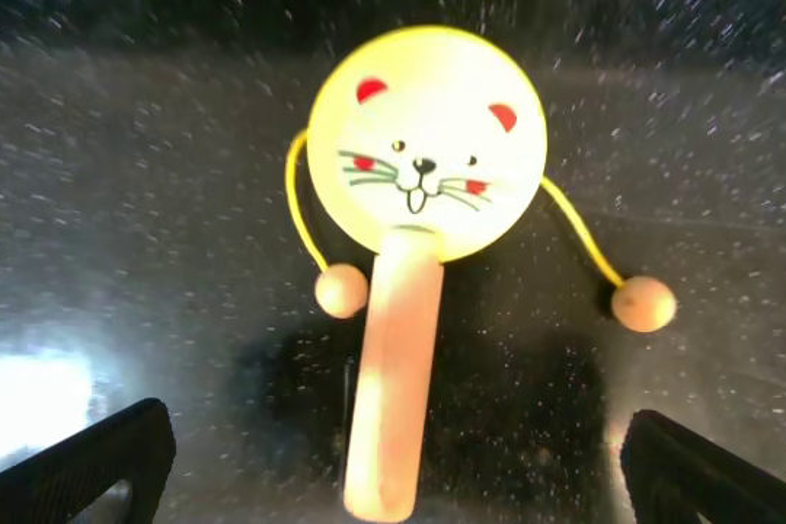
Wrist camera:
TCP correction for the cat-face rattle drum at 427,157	right 1 cm, up 5 cm
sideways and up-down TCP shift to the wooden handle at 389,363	left 0 cm, up 1 cm
